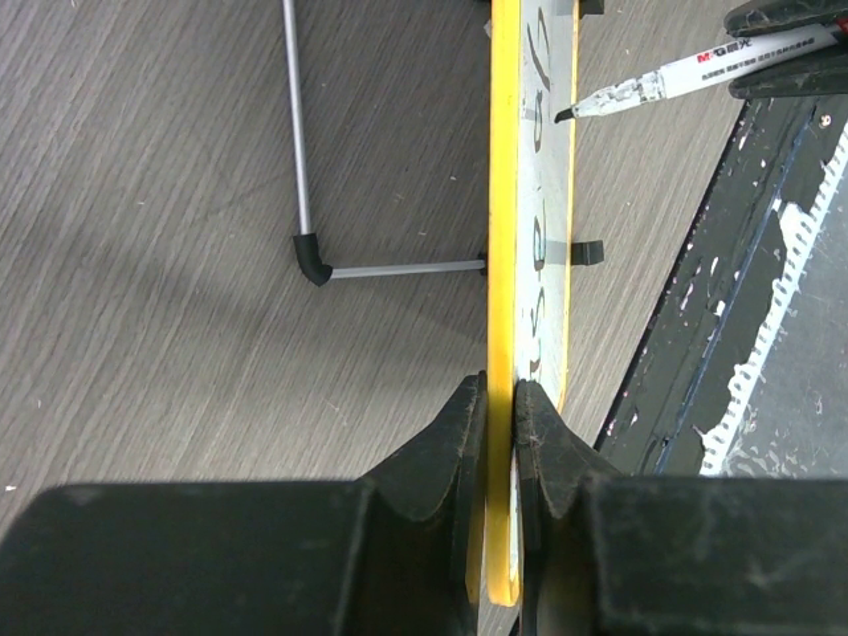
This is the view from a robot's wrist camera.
(1) Moving the center of a region of interest from the marker at pixel (732,60) over to the thin grey rod at pixel (290,32), is the horizontal move to the right or left?
Solution: left
(2) If this image were shown on a transparent display and viewed from its back, is the thin grey rod at pixel (290,32) to the left or right of the marker at pixel (732,60)?
Solution: right
